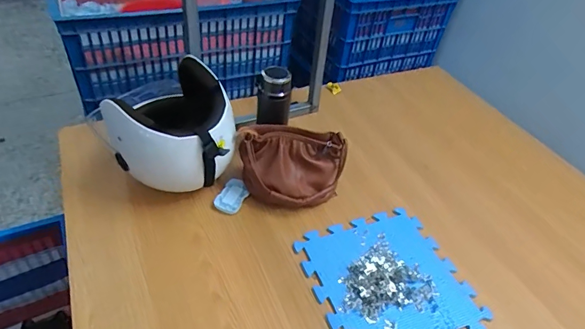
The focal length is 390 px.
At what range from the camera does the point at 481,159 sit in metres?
1.036

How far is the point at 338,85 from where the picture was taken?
1198 millimetres

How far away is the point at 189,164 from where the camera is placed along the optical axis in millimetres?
710

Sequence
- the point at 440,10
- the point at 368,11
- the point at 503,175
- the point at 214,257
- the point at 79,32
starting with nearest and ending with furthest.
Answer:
the point at 214,257, the point at 503,175, the point at 79,32, the point at 368,11, the point at 440,10

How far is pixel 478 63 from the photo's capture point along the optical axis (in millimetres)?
1794

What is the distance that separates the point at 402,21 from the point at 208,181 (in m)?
1.218

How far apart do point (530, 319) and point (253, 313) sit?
2.001ft

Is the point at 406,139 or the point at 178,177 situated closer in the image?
the point at 178,177

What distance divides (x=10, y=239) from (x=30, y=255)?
82 millimetres

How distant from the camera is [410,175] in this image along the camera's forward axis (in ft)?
3.336

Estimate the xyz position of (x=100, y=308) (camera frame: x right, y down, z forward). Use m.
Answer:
(-0.309, 0.232, 0.627)

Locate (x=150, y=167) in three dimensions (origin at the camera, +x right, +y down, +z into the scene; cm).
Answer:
(-27.1, 0.6, 74.5)

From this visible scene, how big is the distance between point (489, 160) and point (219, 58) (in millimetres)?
979

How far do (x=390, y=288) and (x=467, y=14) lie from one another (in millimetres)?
1460

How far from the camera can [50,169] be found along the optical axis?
174.2cm

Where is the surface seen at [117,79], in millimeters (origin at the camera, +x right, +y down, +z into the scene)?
(-599, -292, 1340)

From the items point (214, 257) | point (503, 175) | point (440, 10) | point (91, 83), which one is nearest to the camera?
point (214, 257)

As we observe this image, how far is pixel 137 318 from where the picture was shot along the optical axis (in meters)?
0.631

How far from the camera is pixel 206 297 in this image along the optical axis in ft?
2.190

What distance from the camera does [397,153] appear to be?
1066mm

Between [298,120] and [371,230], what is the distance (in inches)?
14.40

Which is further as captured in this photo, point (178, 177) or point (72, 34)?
point (72, 34)

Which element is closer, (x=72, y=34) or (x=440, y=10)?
(x=72, y=34)
